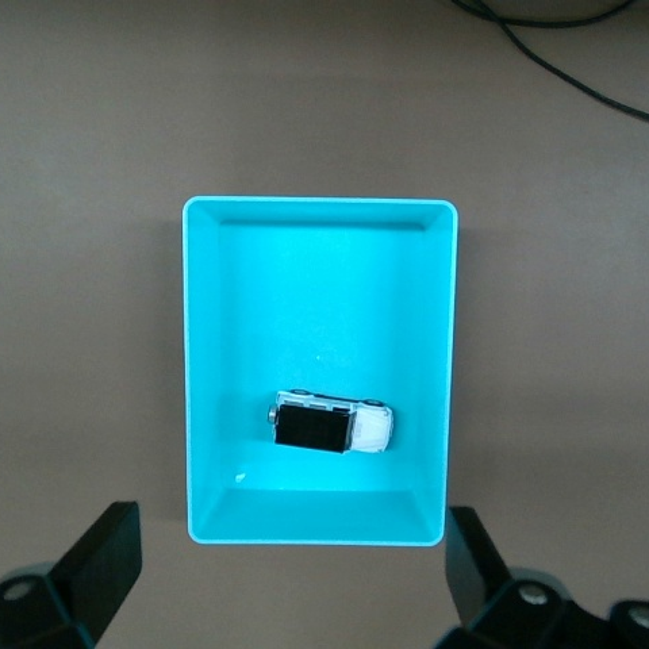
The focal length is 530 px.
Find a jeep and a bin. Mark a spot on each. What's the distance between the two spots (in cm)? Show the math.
Jeep: at (331, 425), depth ≈ 49.5 cm
Bin: at (318, 203), depth ≈ 45.4 cm
Offset in the image plane ≈ 20.0 cm
Depth offset = 49.5 - 45.4 = 4.1 cm
Distance = sqrt(offset in the image plane^2 + depth offset^2) = sqrt(20.0^2 + 4.1^2) = 20.4 cm
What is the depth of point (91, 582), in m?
0.120
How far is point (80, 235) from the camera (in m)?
0.545
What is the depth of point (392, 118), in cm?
53.4
